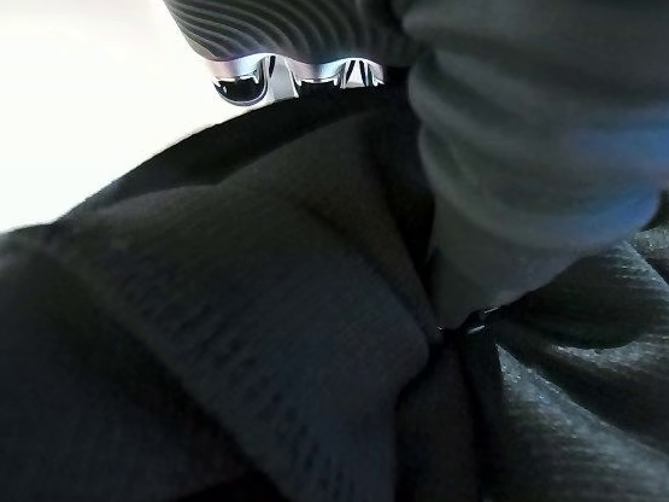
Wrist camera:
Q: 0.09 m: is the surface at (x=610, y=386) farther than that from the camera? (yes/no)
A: no
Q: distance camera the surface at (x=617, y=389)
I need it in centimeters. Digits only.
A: 6.6
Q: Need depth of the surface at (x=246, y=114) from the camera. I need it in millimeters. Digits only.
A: 85
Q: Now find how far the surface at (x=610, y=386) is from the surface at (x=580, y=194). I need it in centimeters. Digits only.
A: 3.7
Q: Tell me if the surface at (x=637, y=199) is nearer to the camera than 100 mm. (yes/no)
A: yes
